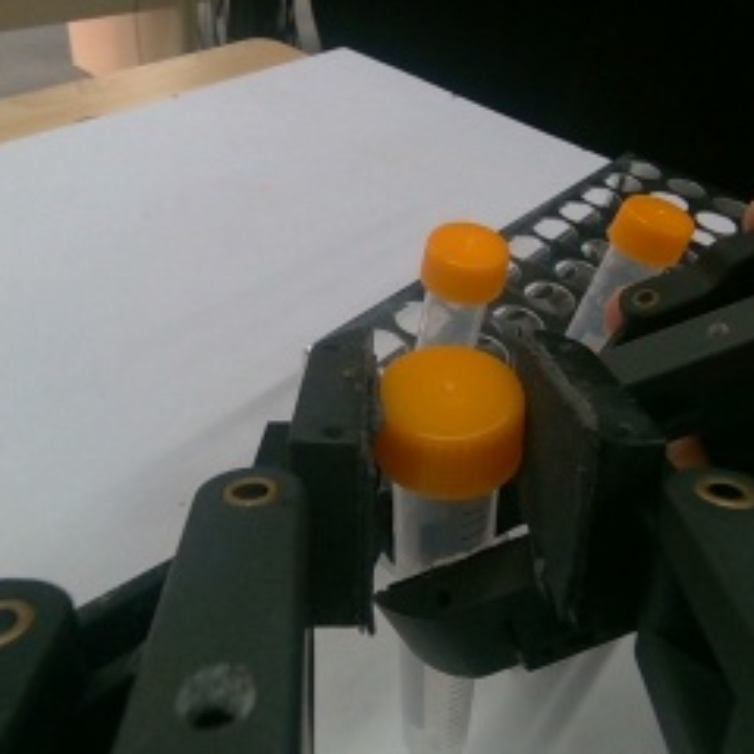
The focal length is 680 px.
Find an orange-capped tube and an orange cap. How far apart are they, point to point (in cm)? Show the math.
Orange-capped tube: pixel (463, 265), depth ≈ 16.3 cm
Orange cap: pixel (450, 391), depth ≈ 9.2 cm
Offset in the image plane ≈ 3.1 cm
Depth offset = 16.3 − 9.2 = 7.1 cm
Straight-line distance = √(offset in the image plane² + depth offset²) = √(3.1² + 7.1²) = 7.7 cm
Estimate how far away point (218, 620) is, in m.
0.054
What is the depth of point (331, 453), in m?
0.075
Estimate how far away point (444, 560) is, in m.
0.103
